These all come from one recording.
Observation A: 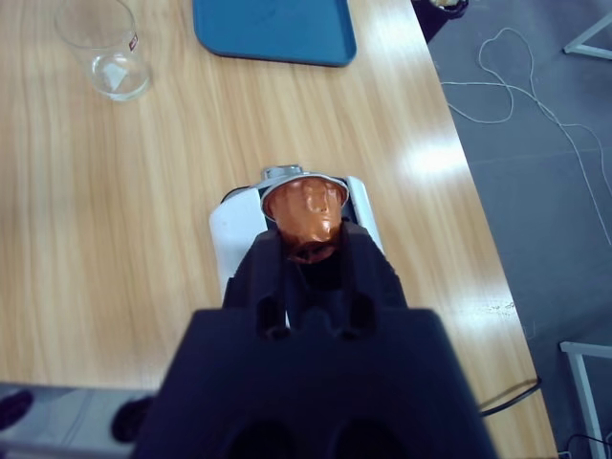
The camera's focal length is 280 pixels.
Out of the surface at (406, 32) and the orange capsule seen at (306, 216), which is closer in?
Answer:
The orange capsule seen at (306, 216).
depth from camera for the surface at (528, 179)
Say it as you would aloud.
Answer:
One hundred sixty centimetres.
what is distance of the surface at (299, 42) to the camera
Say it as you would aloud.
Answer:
Forty-three centimetres.
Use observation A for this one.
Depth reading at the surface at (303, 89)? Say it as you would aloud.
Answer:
Forty-two centimetres.
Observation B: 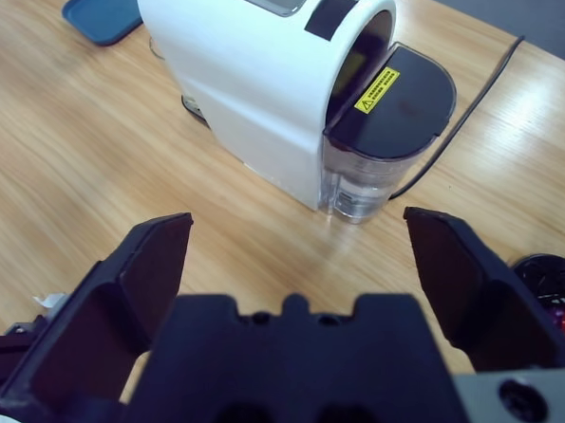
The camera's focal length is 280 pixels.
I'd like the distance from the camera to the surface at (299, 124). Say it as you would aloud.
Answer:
Twenty-two centimetres.
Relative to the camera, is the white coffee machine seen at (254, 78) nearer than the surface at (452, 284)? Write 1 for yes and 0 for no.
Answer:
0
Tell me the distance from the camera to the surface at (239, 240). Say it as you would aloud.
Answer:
Thirty-seven centimetres.
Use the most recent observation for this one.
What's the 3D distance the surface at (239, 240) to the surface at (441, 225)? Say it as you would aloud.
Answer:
Thirty centimetres.
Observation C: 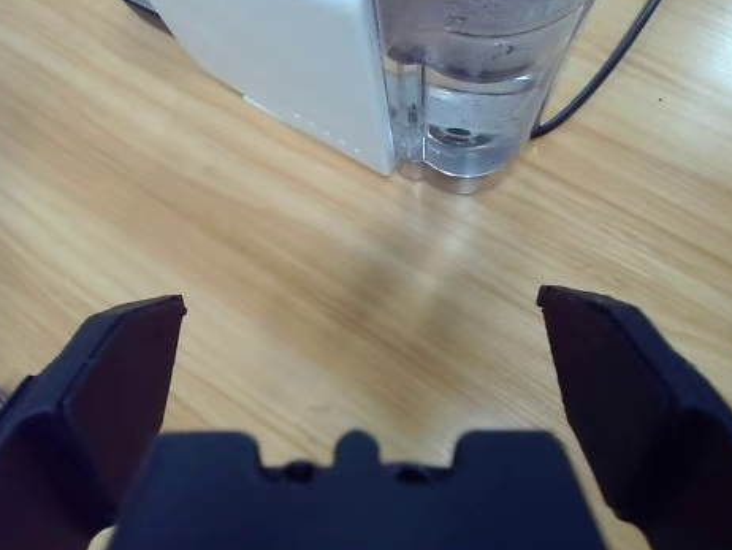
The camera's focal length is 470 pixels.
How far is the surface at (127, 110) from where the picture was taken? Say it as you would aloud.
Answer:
Thirty-seven centimetres.
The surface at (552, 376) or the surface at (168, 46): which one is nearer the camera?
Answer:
The surface at (552, 376).
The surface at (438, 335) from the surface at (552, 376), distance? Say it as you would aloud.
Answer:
Seven centimetres.
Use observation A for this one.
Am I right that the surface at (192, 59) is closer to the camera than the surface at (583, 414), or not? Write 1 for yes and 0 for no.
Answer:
1
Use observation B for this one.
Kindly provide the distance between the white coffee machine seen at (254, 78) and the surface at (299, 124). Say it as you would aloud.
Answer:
Five centimetres.
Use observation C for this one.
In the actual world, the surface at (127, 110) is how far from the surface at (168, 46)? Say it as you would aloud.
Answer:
Six centimetres.
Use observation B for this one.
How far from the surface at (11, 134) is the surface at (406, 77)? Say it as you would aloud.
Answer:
Sixty centimetres.
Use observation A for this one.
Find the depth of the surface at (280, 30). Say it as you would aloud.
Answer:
Forty-three centimetres.
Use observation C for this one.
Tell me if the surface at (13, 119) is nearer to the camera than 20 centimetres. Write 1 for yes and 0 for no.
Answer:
0
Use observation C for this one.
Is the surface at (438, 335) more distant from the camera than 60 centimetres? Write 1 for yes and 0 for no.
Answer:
0
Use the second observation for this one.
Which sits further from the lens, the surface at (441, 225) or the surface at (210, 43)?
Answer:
The surface at (210, 43).
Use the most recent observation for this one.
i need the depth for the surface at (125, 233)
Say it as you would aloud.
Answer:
Thirty-four centimetres.
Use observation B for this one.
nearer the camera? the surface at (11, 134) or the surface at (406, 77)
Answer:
The surface at (406, 77).
